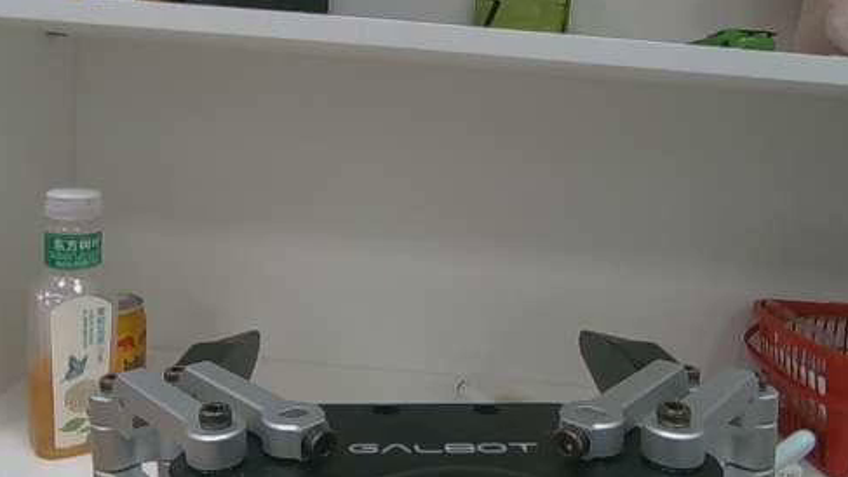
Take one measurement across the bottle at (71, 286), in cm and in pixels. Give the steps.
True size ≈ 20.3 cm
Opposite edges: (71, 188), (71, 455)
Size in the image = 455 − 188 = 267 px
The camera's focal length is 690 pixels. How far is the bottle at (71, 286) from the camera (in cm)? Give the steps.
Distance from the camera = focal length × true size ÷ size in the image = 690 × 20.3 ÷ 267 = 52.5 cm
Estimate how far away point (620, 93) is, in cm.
68.7
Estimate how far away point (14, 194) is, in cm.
61.1
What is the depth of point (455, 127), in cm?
69.7
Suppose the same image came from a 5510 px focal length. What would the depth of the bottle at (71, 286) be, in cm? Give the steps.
Distance from the camera = focal length × true size ÷ size in the image = 5510 × 20.3 ÷ 267 = 418.9 cm
